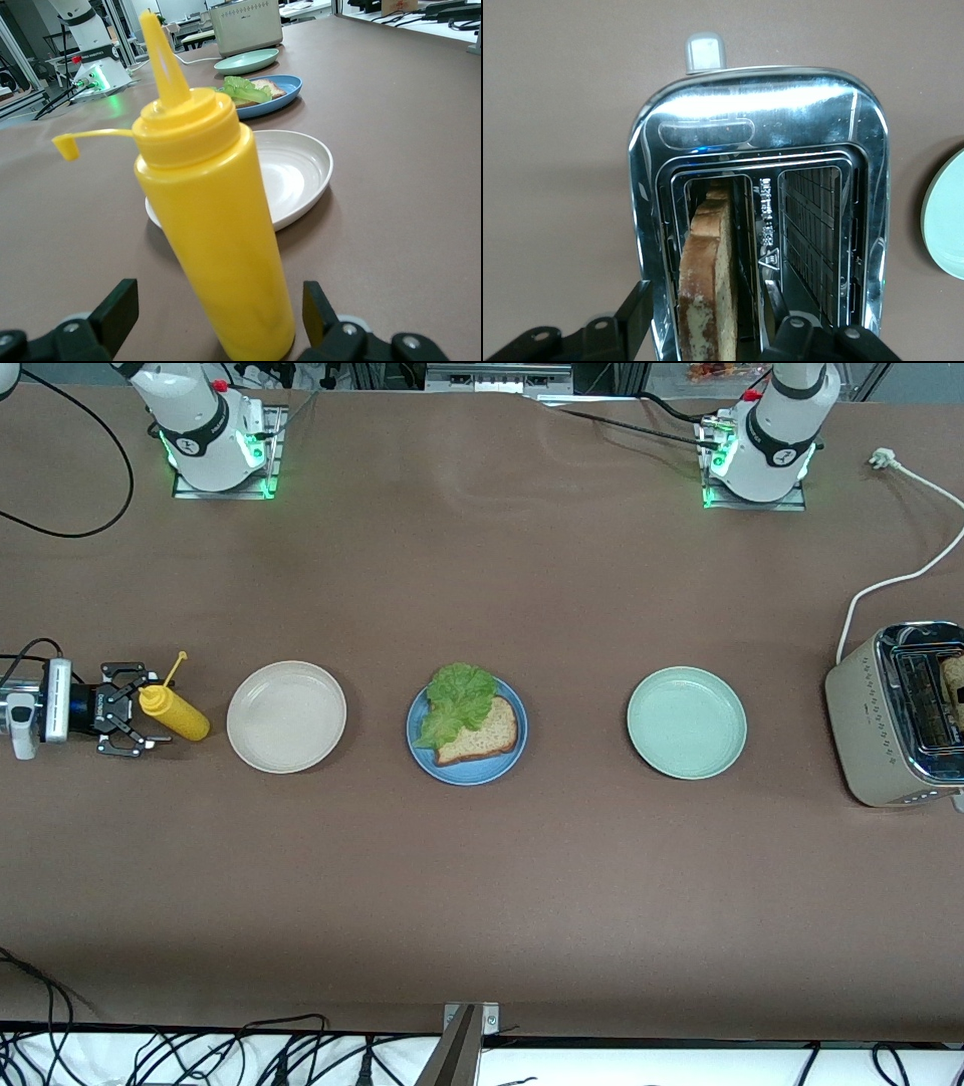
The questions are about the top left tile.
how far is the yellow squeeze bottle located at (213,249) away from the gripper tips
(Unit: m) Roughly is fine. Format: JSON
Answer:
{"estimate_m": 0.06}
